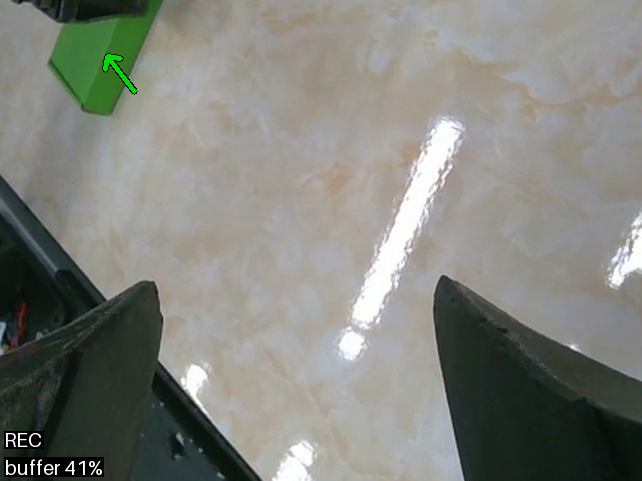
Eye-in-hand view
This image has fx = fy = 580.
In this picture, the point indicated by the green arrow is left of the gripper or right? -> Left.
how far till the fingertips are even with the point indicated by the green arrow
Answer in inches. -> 12 inches.
